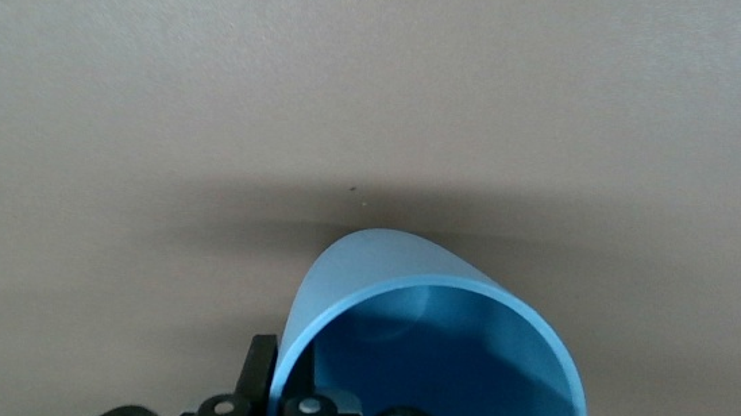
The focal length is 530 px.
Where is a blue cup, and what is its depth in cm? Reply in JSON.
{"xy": [406, 326], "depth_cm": 21.5}
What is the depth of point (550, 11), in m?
0.202
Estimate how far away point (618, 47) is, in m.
0.205
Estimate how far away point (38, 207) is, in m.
0.212
